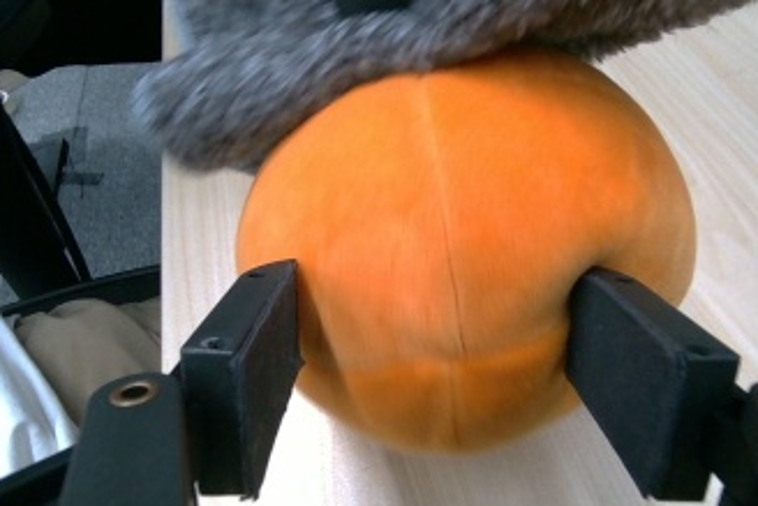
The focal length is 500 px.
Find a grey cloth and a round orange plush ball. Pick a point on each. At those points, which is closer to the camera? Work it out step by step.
Grey cloth: at (280, 56), depth ~ 11.8 cm
Round orange plush ball: at (479, 179), depth ~ 8.3 cm
Depths: 8.3 < 11.8
Answer: round orange plush ball
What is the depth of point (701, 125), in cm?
26.6
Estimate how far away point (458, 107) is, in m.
0.094
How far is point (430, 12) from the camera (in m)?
0.104
